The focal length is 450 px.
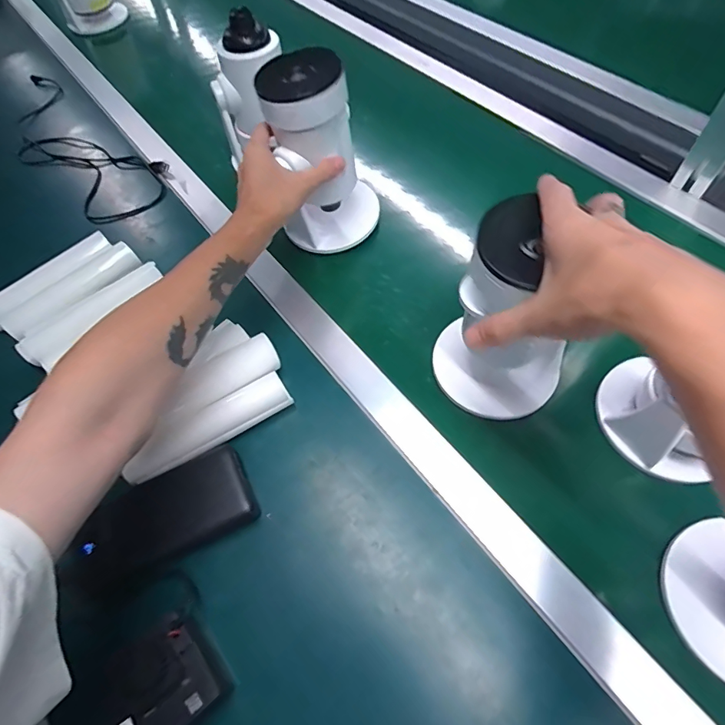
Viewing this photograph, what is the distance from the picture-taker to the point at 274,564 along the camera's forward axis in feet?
1.22

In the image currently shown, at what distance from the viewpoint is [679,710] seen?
0.42 meters

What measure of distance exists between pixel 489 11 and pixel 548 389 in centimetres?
94.4

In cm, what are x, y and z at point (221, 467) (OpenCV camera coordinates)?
(-12.7, 9.5, 39.9)

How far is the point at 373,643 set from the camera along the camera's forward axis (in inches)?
13.56

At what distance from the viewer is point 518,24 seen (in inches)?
38.95

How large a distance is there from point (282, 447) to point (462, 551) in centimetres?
18.8

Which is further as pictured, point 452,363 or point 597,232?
point 452,363

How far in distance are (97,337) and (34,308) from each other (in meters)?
0.28

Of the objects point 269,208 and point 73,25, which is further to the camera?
point 73,25

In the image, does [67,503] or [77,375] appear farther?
[77,375]

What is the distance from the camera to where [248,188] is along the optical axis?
0.42 m

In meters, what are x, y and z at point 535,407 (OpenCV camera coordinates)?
(0.167, 0.044, 0.433)

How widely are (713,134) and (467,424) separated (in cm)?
40.7

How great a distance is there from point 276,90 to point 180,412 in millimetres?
312

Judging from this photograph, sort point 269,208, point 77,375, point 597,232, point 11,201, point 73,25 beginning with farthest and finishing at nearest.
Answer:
point 73,25 → point 11,201 → point 269,208 → point 77,375 → point 597,232

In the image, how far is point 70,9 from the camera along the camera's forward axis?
787 millimetres

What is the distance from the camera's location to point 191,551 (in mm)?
370

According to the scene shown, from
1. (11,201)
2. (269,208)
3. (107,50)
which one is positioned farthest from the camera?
(107,50)

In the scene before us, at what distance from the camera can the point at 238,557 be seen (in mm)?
373

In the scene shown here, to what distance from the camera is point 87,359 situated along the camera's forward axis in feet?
0.94

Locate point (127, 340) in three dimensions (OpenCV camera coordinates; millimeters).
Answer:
(-165, -15, 311)

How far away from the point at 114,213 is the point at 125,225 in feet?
0.12
